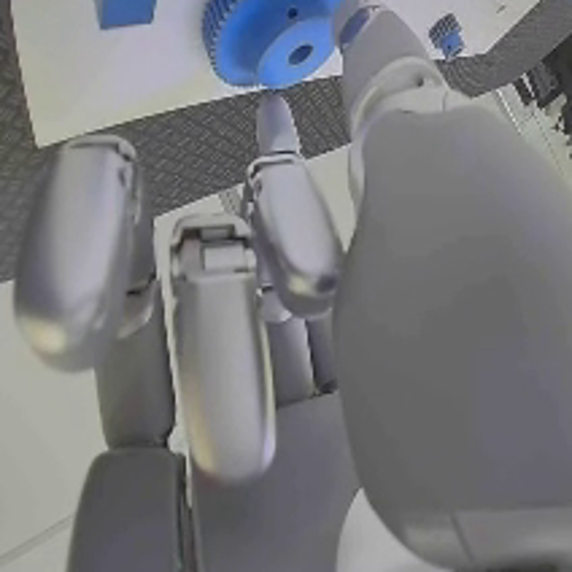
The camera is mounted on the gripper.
How far from the camera would you say the spot at (276, 39) is? Roughly is fine. -> 11 cm.
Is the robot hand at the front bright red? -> No, it's grey and silver.
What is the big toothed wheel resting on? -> A white surface.
Can you tell how far the spot at (484, 52) is from the camera? Roughly is fine. -> 32 cm.
How far off is the blue gear @ (281, 12) from whoever took this picture? Roughly is fine. -> 10 cm.
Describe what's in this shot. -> A grey robotic hand with silver finger segments reaches toward blue parts, including a toothed gear, on a white surface.
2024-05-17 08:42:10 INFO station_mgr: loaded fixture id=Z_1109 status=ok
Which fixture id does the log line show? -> The fixture id is Z_1109.
